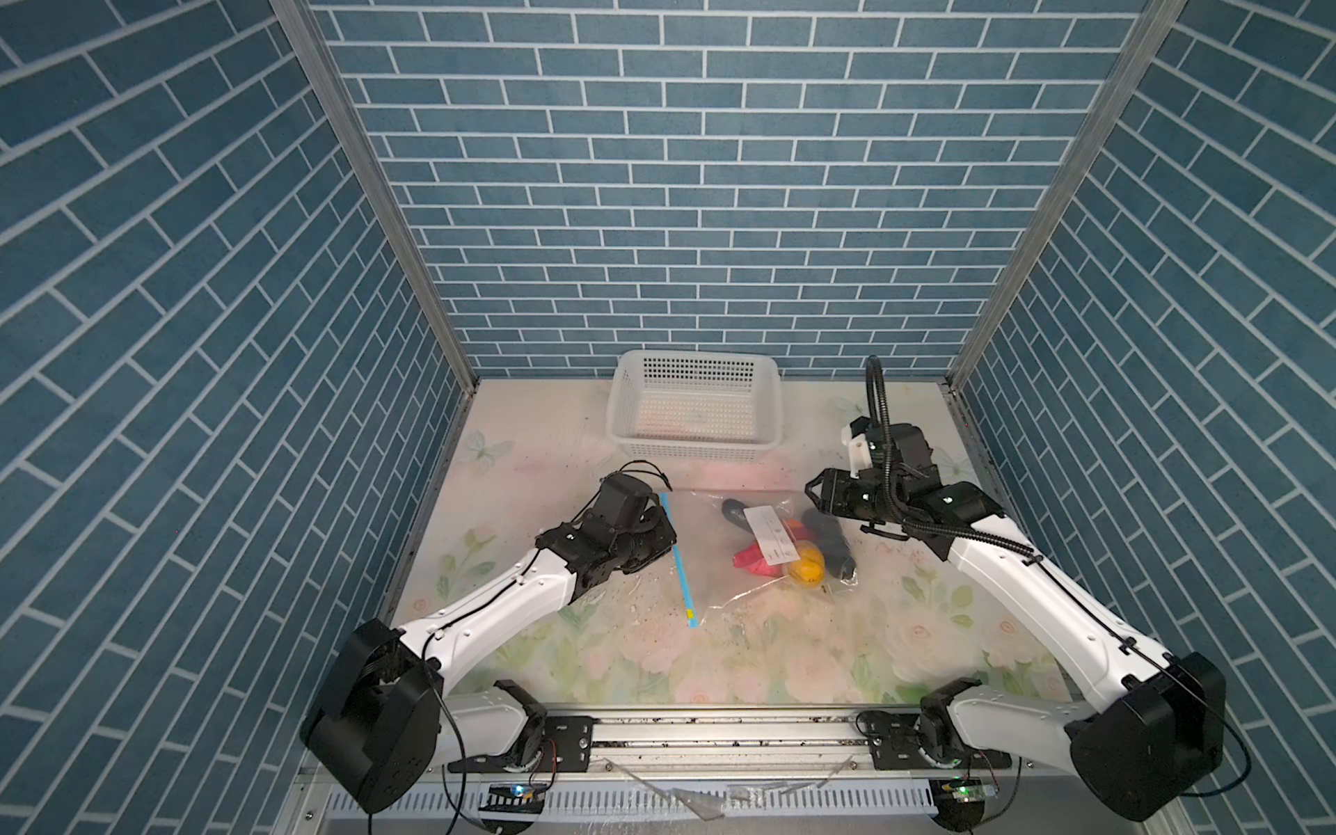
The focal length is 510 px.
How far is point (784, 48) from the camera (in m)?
0.750
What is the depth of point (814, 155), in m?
0.868
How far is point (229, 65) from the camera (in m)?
0.619
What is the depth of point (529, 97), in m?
0.802
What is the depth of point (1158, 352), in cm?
73.4
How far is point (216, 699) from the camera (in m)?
0.602
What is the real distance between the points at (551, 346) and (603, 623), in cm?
64.2
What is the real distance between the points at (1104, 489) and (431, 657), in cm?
97.0
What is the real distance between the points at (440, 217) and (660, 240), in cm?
41.0
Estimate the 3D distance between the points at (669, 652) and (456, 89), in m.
0.952
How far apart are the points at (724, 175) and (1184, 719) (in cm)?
89.5
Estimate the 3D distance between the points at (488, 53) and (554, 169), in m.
0.179
